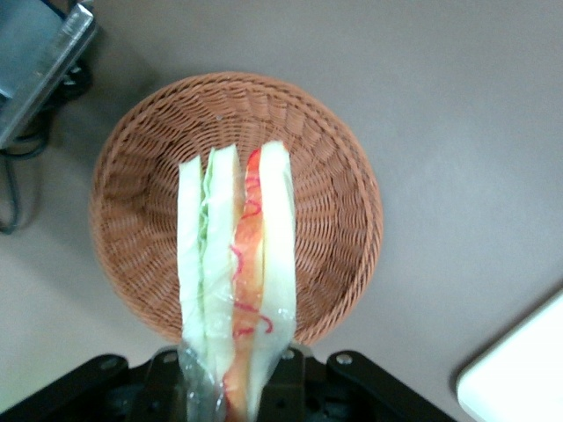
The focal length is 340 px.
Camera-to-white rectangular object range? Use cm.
about 41.0 centimetres
